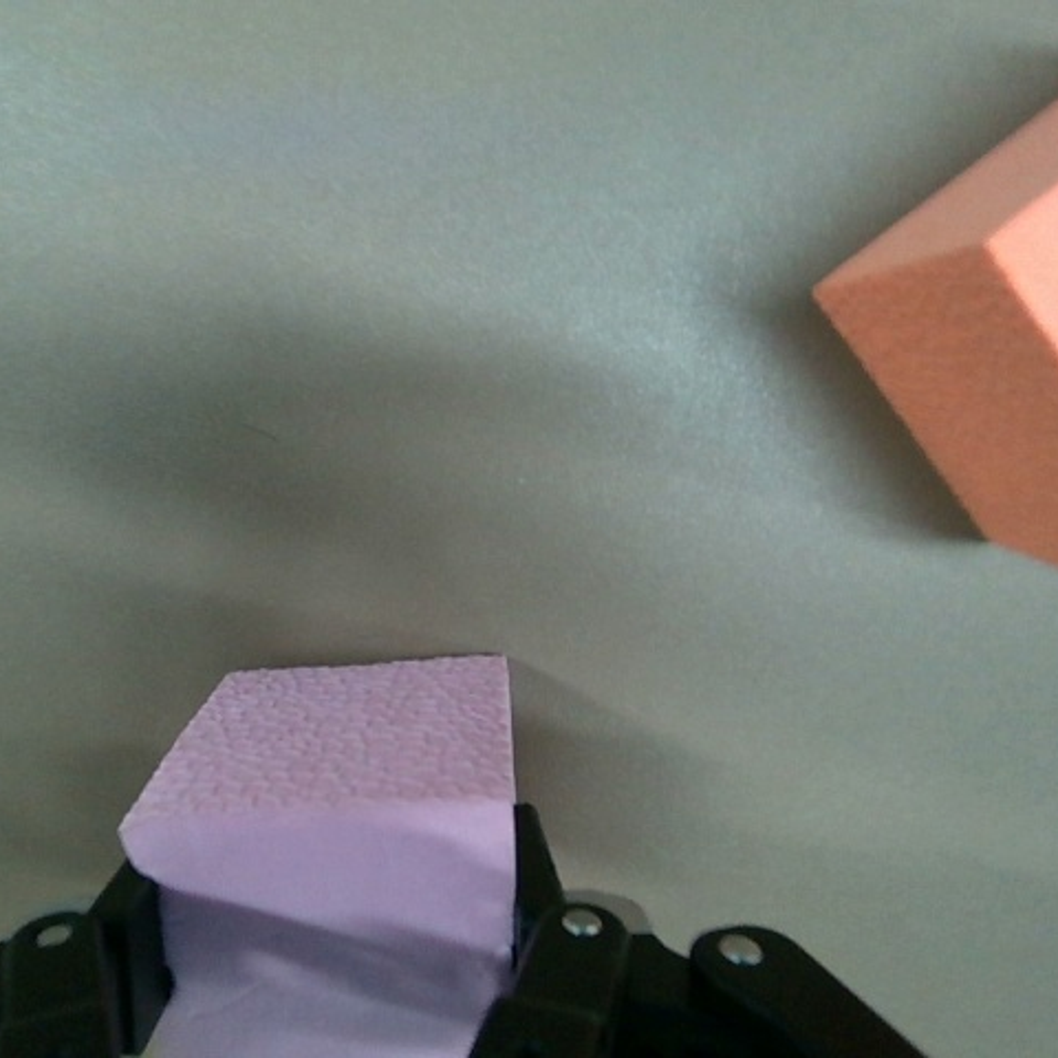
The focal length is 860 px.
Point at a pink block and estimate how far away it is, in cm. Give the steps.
Position in the image: (322, 825)
Opposite edges: (151, 876), (514, 853)
Span in the image = sqrt((514 - 151)^2 + (876 - 853)^2) = 364 px
True span: about 5.3 cm
Distance = focal length * true span / span in the image = 860 * 5.3 / 364 = 12.5 cm
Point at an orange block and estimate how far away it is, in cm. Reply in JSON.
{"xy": [968, 309], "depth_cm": 10.6}
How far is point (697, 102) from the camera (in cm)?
14.8
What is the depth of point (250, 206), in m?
0.161
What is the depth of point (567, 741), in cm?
17.3
